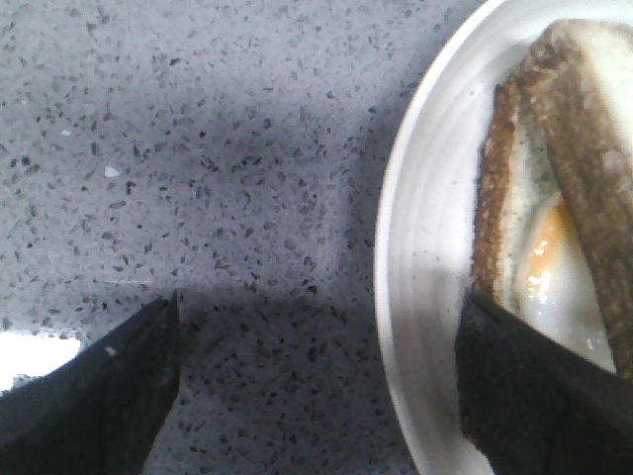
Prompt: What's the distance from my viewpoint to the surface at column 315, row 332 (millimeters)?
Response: About 135 millimeters.

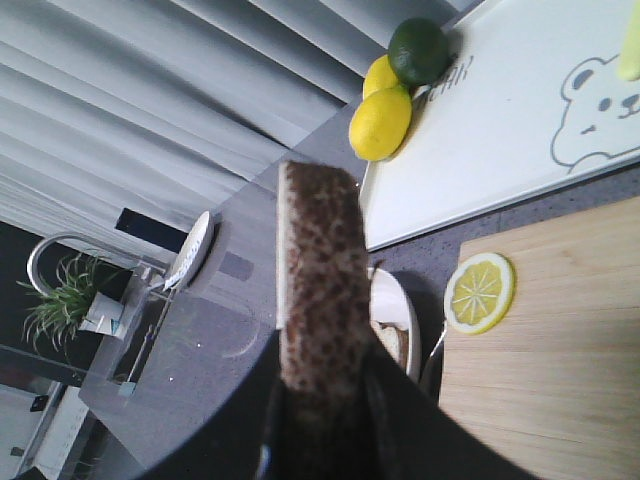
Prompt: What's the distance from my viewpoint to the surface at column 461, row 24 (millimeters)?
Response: About 558 millimeters.

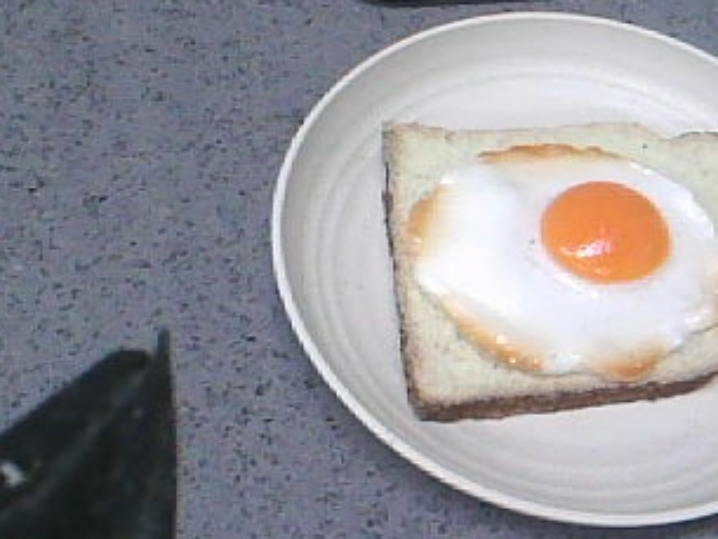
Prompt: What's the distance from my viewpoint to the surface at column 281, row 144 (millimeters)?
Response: About 417 millimeters.

